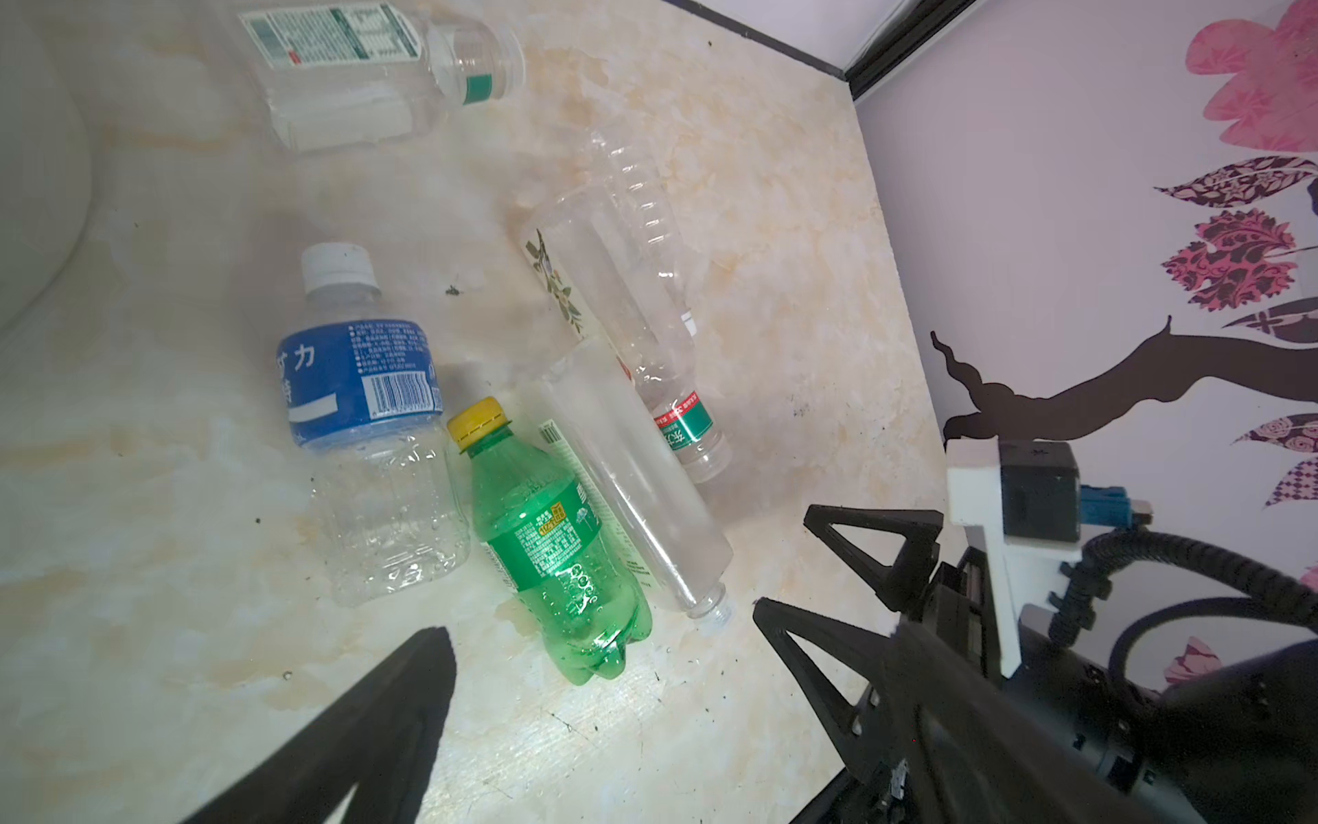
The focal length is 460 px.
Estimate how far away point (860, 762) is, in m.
0.207
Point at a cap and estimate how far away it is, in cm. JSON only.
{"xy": [331, 261], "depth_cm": 22.4}
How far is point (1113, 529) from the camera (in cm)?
18.8
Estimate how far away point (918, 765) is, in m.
0.086
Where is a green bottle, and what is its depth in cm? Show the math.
Location: (537, 524)
Edge pixels: (469, 409), (624, 667)
Size in pixels = √((624 − 469)² + (667 − 409)²) = 301 px
Real size ≈ 16.0 cm
Distance from the camera = focal length × real size / size in pixels = 460 × 16.0 / 301 = 24.5 cm
